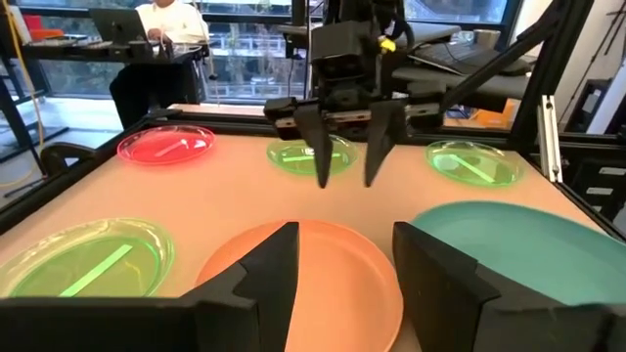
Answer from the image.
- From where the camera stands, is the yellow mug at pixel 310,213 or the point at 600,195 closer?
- I don't see a yellow mug.
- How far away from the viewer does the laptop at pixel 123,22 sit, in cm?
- ~171.0 cm
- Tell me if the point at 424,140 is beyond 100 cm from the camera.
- no
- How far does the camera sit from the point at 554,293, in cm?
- ~31.4 cm
